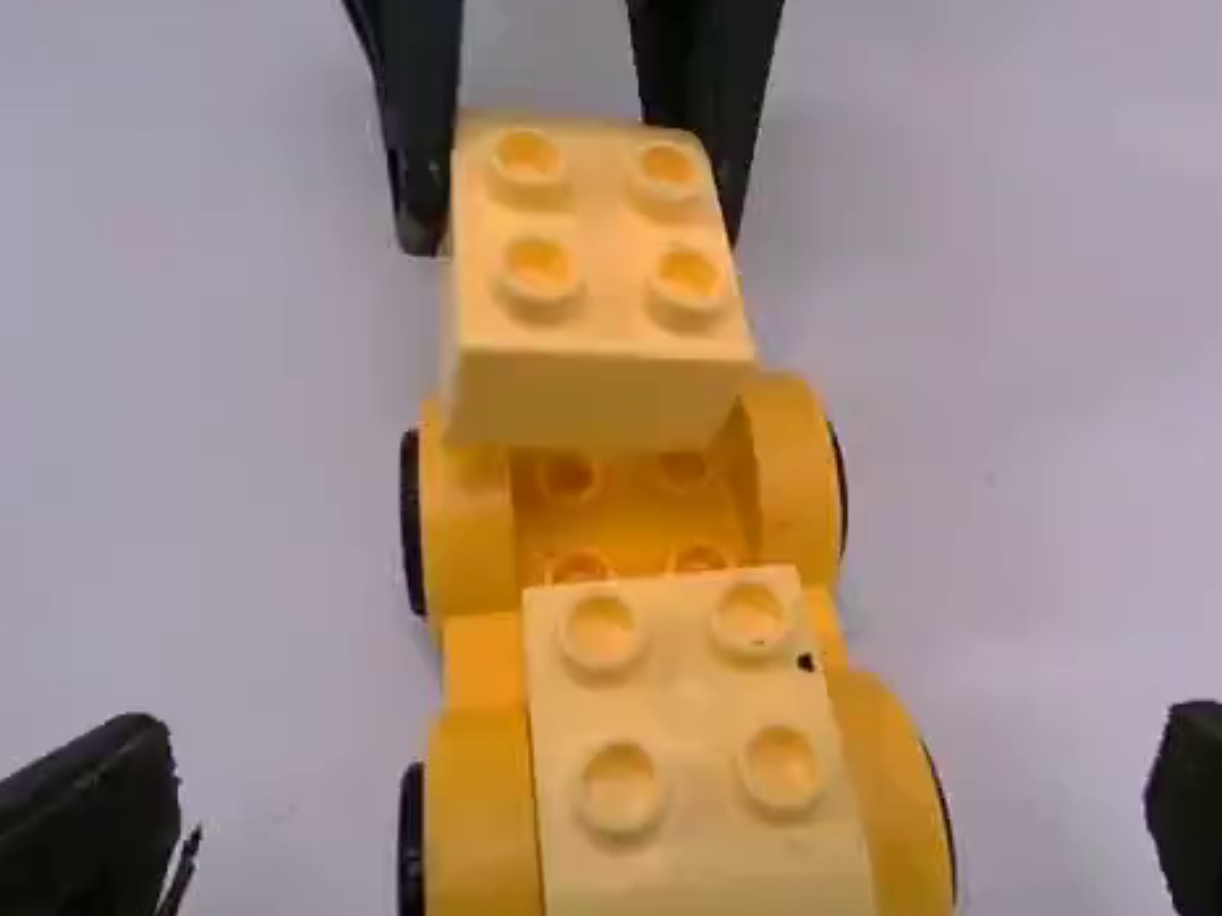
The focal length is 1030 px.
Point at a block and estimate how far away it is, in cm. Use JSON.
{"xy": [597, 338], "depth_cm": 11.0}
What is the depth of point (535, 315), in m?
0.109
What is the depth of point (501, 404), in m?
0.114
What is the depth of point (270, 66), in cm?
23.2
